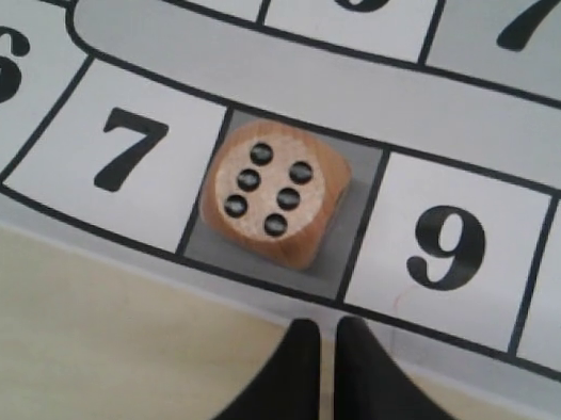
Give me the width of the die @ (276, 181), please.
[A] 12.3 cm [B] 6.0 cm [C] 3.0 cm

[C]

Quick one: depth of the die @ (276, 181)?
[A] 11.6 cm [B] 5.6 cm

[A]

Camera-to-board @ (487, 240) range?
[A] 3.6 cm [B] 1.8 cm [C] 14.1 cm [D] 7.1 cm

[C]

